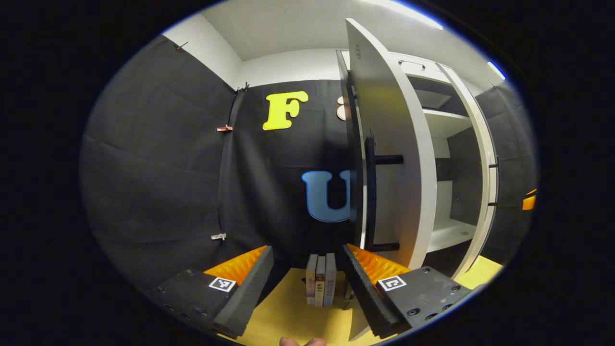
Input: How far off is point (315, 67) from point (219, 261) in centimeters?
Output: 165.4 cm.
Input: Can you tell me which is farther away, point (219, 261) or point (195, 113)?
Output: Point (219, 261).
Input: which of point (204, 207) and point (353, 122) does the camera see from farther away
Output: Point (204, 207).
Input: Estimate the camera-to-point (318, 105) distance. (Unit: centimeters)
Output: 86.3 cm.
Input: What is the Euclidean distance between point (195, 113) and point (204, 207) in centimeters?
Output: 55.3 cm.
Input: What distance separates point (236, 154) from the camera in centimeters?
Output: 83.1 cm.
